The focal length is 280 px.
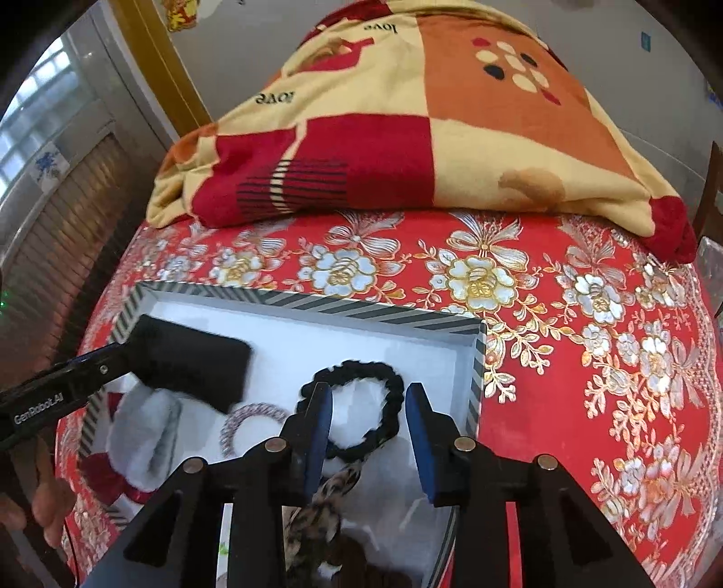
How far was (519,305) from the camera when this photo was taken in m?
0.18

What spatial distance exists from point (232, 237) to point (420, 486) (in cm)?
29.1

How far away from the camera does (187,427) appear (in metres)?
0.18

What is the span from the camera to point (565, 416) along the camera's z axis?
13.8cm

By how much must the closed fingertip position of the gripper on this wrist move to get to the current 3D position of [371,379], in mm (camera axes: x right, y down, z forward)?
(4, 0, 43)

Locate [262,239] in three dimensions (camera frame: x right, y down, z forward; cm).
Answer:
(-10.2, -8.2, 25.9)

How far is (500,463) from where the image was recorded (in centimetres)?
7.1

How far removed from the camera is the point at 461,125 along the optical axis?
0.20 meters

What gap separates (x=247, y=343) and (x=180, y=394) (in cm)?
8.3

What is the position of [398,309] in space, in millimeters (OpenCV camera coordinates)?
(19, -6, 157)

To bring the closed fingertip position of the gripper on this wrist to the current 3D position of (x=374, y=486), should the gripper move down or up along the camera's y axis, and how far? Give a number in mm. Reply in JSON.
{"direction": "down", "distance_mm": 60}

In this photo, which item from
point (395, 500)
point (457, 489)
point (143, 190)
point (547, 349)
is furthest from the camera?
point (143, 190)

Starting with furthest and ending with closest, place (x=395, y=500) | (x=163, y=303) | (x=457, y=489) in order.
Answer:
1. (x=163, y=303)
2. (x=395, y=500)
3. (x=457, y=489)

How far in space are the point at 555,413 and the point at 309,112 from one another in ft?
1.17

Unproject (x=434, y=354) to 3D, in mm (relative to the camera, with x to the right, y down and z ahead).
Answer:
(45, 21, 172)

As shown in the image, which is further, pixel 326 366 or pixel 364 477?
pixel 326 366

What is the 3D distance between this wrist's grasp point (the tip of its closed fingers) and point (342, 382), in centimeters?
4.0

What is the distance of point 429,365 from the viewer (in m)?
0.17

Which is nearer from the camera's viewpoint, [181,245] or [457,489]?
[457,489]

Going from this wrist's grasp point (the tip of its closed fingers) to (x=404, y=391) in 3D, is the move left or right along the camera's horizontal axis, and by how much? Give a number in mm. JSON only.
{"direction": "right", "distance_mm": 23}

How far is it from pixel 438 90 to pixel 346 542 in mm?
381

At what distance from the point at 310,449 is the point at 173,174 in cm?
44.1

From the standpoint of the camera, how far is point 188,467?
6.2cm

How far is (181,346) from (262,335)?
0.210 ft

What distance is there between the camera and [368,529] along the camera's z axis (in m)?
0.13

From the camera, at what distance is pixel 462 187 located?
0.20m

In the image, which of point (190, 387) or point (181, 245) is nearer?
point (190, 387)
